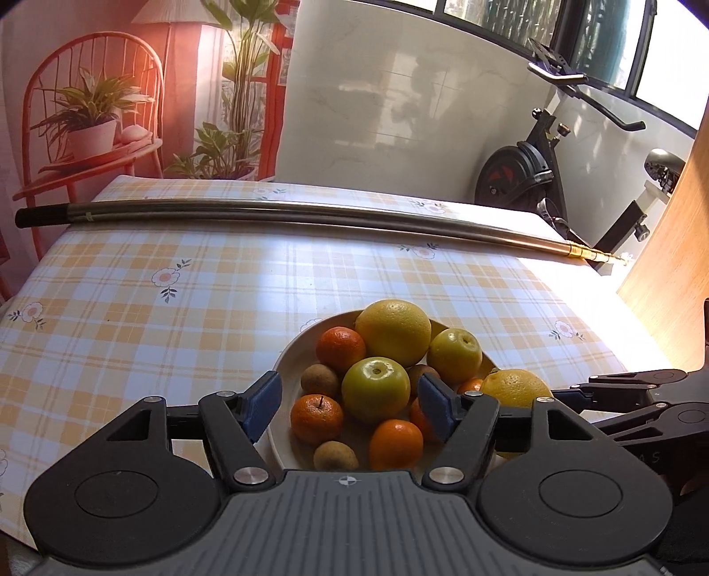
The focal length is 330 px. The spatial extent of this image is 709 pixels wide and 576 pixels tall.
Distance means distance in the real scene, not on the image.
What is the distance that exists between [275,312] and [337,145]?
1.299m

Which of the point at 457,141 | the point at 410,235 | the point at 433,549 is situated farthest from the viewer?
the point at 457,141

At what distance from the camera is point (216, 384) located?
9.36 inches

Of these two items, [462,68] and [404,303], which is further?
[462,68]

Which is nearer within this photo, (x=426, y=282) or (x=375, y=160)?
(x=426, y=282)

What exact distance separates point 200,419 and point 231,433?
1.5cm

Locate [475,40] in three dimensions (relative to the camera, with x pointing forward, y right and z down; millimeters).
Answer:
(1083, 578, -1183)

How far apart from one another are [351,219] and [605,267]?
0.590m

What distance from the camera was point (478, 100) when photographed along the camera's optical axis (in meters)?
1.298

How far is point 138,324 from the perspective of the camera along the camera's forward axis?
10.24 inches

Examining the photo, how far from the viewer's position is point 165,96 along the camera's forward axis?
0.689 metres

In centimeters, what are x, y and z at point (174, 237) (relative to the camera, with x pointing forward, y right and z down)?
(36.6, -21.5, -7.6)

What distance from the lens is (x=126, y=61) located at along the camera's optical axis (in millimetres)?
521

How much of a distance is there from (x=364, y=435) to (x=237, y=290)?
189 millimetres

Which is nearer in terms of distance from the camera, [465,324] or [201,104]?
[465,324]

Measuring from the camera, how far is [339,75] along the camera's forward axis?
1170 mm

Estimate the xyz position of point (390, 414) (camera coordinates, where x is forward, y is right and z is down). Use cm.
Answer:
(21.1, 2.8, 7.7)

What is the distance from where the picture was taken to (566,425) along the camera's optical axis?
0.240 ft

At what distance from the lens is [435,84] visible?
1245mm

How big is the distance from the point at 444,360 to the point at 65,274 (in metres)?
0.413

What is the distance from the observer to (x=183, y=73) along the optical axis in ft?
2.238

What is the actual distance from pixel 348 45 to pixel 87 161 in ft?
3.562

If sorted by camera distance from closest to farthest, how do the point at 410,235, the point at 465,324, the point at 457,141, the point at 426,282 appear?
the point at 465,324, the point at 426,282, the point at 410,235, the point at 457,141
